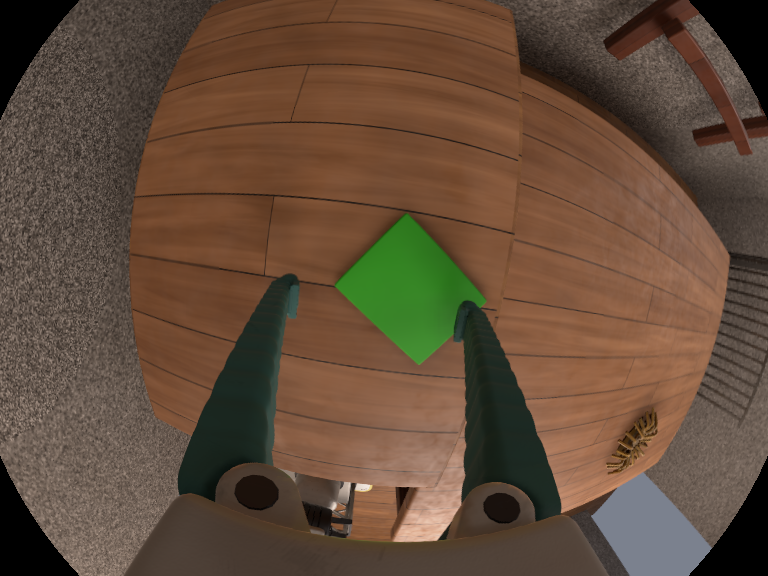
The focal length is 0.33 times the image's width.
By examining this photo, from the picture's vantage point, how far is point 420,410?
0.358 meters

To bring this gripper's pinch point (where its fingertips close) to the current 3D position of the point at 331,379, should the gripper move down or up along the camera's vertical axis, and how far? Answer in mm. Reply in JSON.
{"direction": "down", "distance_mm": 112}

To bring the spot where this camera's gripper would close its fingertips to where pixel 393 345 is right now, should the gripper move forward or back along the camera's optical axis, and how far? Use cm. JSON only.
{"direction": "forward", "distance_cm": 3.6}

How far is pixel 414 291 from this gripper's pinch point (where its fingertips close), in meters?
0.051

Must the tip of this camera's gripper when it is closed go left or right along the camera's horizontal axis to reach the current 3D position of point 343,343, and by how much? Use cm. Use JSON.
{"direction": "left", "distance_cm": 4.8}

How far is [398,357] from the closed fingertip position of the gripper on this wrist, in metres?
0.089

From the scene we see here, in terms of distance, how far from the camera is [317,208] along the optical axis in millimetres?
306

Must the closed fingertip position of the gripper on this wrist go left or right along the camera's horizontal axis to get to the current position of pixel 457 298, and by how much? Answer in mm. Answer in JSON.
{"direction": "right", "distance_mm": 103}

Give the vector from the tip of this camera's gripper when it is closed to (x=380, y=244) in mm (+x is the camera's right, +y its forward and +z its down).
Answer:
(3, 5, -75)

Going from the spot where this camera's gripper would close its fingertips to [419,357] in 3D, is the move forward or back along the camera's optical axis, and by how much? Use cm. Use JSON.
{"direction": "forward", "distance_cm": 3.1}

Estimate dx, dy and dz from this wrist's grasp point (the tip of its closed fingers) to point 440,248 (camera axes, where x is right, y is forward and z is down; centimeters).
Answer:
(7.8, 0.7, -7.1)

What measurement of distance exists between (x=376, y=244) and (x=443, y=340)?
0.155 metres

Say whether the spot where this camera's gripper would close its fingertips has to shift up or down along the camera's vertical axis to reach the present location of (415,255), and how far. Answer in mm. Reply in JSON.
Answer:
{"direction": "up", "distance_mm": 62}

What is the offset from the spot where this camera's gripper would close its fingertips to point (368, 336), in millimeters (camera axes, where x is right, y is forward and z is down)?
(-14, 33, 44)

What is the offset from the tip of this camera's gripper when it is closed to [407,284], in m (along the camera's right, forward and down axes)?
(0.037, 0.014, -0.026)

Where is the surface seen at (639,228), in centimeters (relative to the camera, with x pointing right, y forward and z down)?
(67.4, 40.8, -15.7)

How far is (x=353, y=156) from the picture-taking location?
0.295 m

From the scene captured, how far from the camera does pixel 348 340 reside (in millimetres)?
336

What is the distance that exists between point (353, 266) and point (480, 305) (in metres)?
0.175

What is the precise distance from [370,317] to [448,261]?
12.3cm
